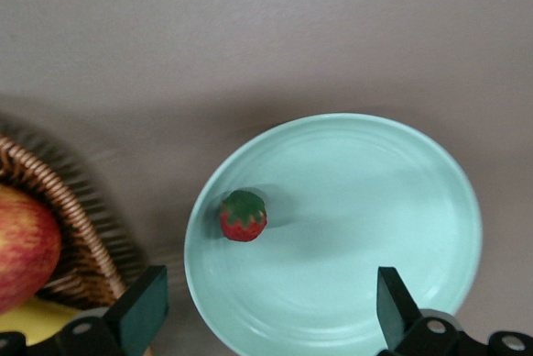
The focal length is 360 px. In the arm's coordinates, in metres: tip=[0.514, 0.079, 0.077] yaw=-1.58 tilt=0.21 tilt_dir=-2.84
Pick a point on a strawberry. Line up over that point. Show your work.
Strawberry: pixel (244, 215)
Where the gripper would land: (272, 195)
Error right in the image ~ -0.018 m
Error up in the image ~ 0.000 m
Image right, in the arm's axes = (cos(yaw), sin(yaw)) = (cos(-1.58), sin(-1.58)) = (-0.009, -1.000)
Image up, in the arm's axes = (-sin(yaw), cos(yaw)) = (1.000, -0.009)
Move = error right * image right + error up * image up = -0.018 * (-0.009, -1.000) + 0.000 * (1.000, -0.009) = (0.000, 0.018) m
New position = tip + move = (0.514, 0.079) + (0.000, 0.018) = (0.514, 0.097) m
Distance to move = sqrt(0.000**2 + 0.018**2) = 0.018 m
Lined up before the move (within 0.02 m)? 0.018 < 0.02, so yes
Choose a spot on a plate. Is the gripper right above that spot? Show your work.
Plate: pixel (366, 191)
Where the gripper would land: (272, 195)
Error right in the image ~ 0.066 m
Error up in the image ~ 0.000 m
Image right, in the arm's axes = (cos(yaw), sin(yaw)) = (cos(-1.58), sin(-1.58)) = (-0.009, -1.000)
Image up, in the arm's axes = (-sin(yaw), cos(yaw)) = (1.000, -0.009)
Move = error right * image right + error up * image up = 0.066 * (-0.009, -1.000) + 0.000 * (1.000, -0.009) = (-0.001, -0.066) m
New position = tip + move = (0.514, 0.079) + (-0.001, -0.066) = (0.513, 0.013) m
Distance to move = sqrt((-0.001)**2 + (-0.066)**2) = 0.066 m
Lined up (within 0.02 m)? 0.066 >= 0.02, so no
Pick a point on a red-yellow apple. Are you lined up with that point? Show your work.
Red-yellow apple: pixel (23, 241)
Where the gripper would land: (272, 195)
Error right in the image ~ -0.133 m
Error up in the image ~ 0.004 m
Image right, in the arm's axes = (cos(yaw), sin(yaw)) = (cos(-1.58), sin(-1.58)) = (-0.009, -1.000)
Image up, in the arm's axes = (-sin(yaw), cos(yaw)) = (1.000, -0.009)
Move = error right * image right + error up * image up = -0.133 * (-0.009, -1.000) + 0.004 * (1.000, -0.009) = (0.005, 0.133) m
New position = tip + move = (0.514, 0.079) + (0.005, 0.133) = (0.519, 0.212) m
Distance to move = sqrt(0.005**2 + 0.133**2) = 0.133 m
Lined up (within 0.02 m)? 0.133 >= 0.02, so no
